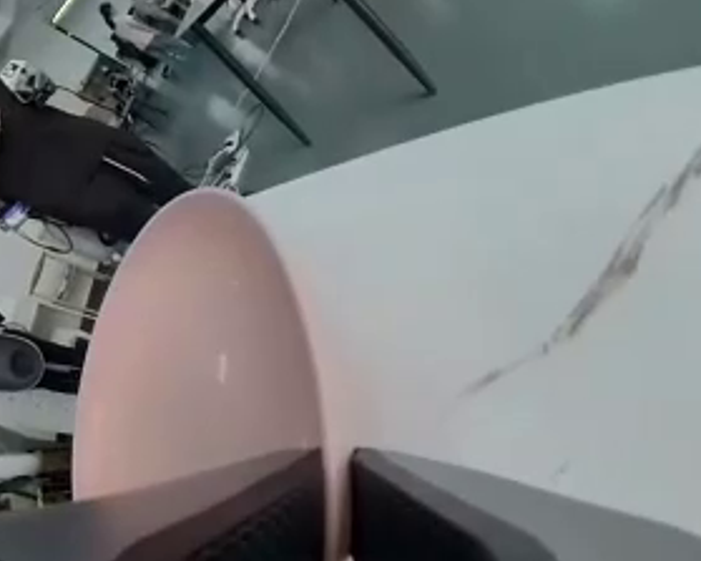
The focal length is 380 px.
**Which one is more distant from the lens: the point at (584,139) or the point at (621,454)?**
the point at (584,139)

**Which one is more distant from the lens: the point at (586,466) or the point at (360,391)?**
the point at (360,391)

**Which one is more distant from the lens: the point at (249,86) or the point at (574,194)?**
the point at (249,86)

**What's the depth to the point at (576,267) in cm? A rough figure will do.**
13 cm

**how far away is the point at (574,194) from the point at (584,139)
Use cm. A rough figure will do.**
3 cm

